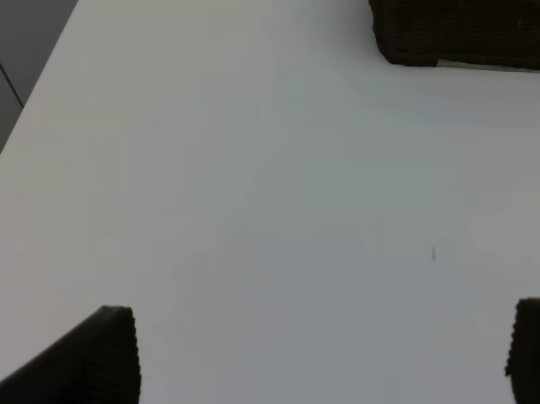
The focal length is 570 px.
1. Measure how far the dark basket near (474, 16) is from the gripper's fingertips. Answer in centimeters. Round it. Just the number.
40
